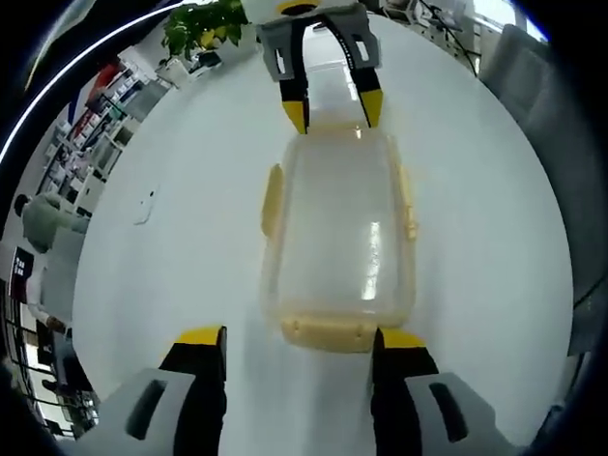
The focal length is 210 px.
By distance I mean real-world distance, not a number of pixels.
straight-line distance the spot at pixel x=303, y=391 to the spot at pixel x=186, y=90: 908 millimetres
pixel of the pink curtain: Can't see any pink curtain
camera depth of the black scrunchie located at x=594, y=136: No black scrunchie in this image
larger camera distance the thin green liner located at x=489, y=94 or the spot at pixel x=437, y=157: Not in this picture
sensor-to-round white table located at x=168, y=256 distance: 205 millimetres
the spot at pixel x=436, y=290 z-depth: 116 millimetres
